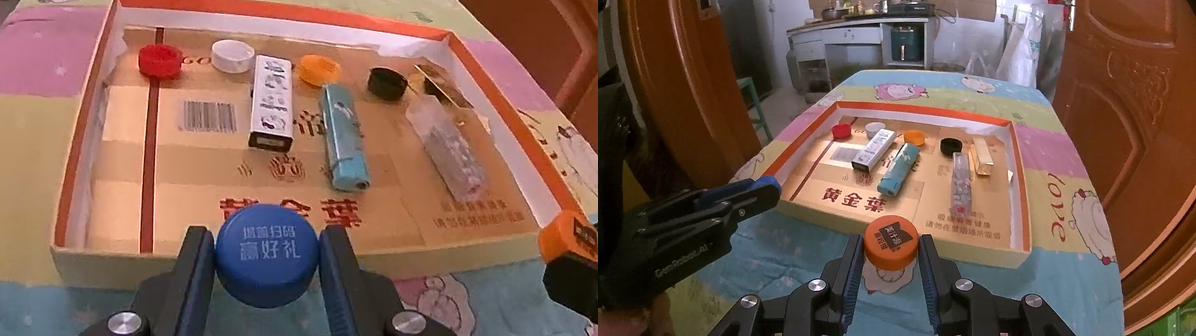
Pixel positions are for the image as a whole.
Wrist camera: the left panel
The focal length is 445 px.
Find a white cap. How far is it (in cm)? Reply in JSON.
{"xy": [233, 56], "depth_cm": 31.1}
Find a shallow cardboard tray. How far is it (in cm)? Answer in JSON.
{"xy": [189, 185], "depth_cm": 22.9}
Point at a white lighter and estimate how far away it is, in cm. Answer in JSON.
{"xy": [274, 104], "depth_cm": 27.0}
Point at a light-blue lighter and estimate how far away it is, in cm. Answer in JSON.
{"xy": [344, 137], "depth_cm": 26.2}
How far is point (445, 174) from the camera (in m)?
0.270
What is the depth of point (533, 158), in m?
0.279
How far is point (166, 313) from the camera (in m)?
0.082
